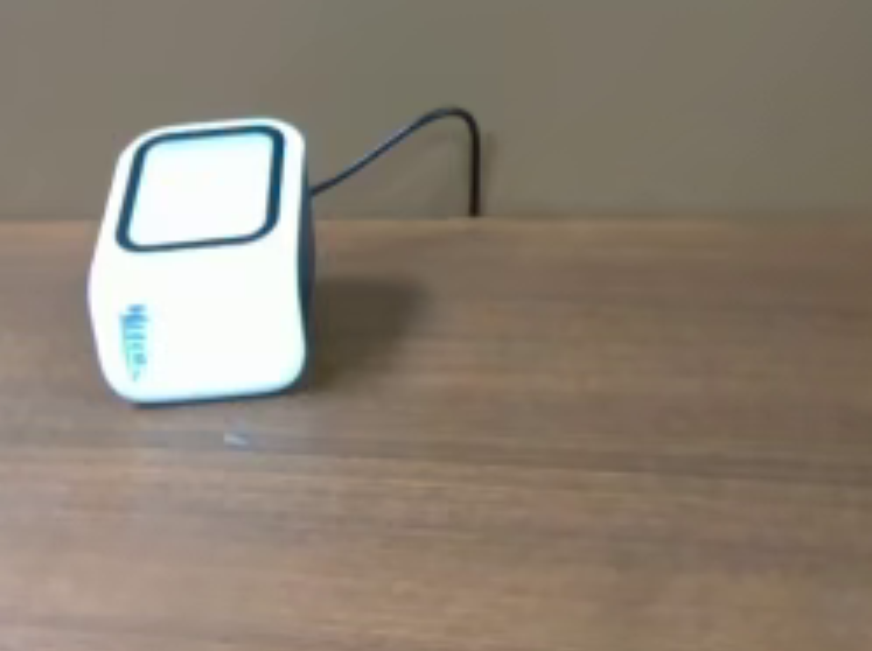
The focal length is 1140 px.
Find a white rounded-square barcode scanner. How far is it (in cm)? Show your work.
Pixel: (204, 257)
Endpoints: (96, 260), (313, 260)
Span in pixels = 313 - 96 = 217 px
True span ≈ 9.2 cm
Depth = focal length · true span / span in pixels = 1140 · 9.2 / 217 = 48.3 cm
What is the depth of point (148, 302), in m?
0.477
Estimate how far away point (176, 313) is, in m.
0.478
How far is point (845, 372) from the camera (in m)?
0.475
